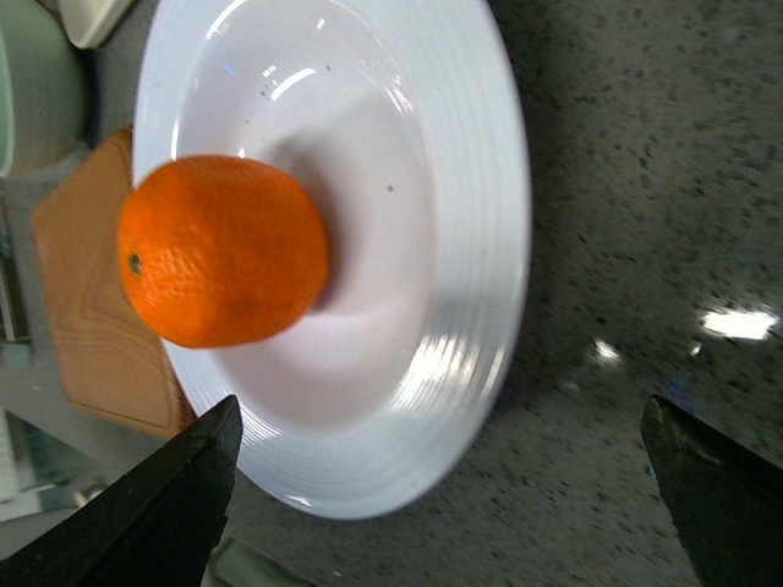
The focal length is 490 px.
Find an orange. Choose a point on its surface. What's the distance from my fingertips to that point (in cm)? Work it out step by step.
Where the fingertips would meet: at (430, 408), depth ≈ 10.0 cm
Orange: at (224, 250), depth ≈ 15.3 cm
Ahead = object depth - fingertip depth = 15.3 - 10.0 = 5.3 cm
Right of the fingertips ≈ -6.1 cm
Down from the fingertips ≈ -3.8 cm
Total distance = sqrt(ahead^2 + right^2 + down^2) = sqrt(5.3^2 + (-6.1)^2 + (-3.8)^2) = 8.9 cm
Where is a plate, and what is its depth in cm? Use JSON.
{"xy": [382, 100], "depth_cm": 16.6}
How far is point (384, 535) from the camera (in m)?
0.211
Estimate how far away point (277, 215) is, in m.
0.169
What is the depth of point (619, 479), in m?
0.139
